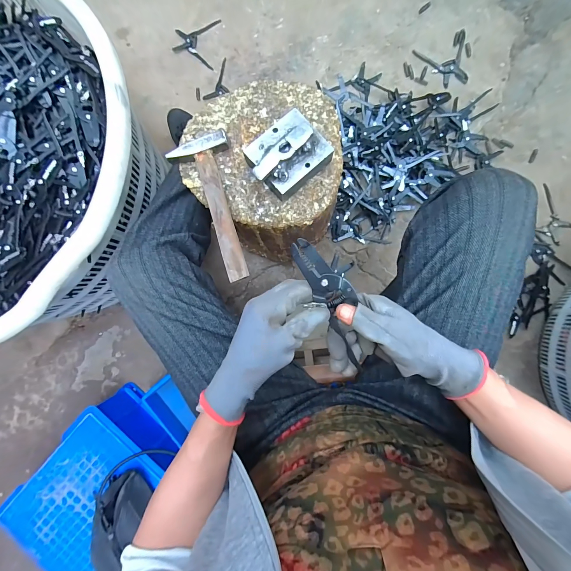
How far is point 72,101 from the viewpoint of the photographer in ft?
1.535

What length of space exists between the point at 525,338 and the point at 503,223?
53.3 cm

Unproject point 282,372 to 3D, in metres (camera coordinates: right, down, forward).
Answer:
(-0.004, 0.133, 0.434)

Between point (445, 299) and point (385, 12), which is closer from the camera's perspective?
point (445, 299)

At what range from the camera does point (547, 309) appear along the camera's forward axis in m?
0.684

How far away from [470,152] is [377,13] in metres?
0.444

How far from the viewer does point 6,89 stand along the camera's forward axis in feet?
1.522

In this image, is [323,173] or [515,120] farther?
[515,120]

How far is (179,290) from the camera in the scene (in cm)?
40.9

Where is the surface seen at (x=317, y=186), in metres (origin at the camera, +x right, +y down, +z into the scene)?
(0.047, -0.143, 0.411)

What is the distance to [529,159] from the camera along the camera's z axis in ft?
2.290

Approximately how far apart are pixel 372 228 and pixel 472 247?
15.58 inches

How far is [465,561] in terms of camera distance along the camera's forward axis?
170 millimetres

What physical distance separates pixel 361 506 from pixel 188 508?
6.53 inches

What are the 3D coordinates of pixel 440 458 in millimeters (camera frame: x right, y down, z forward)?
(154, 171, 281)

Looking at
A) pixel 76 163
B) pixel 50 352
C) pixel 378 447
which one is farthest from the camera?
pixel 50 352

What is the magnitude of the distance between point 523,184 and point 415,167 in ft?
1.382

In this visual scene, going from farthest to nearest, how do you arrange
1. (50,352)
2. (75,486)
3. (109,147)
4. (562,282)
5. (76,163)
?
1. (50,352)
2. (562,282)
3. (75,486)
4. (76,163)
5. (109,147)

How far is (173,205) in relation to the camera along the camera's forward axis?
0.513 m

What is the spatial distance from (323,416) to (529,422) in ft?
0.665

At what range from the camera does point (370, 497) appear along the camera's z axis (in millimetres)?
218

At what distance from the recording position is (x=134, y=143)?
51.0 centimetres

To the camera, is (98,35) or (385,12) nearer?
(98,35)
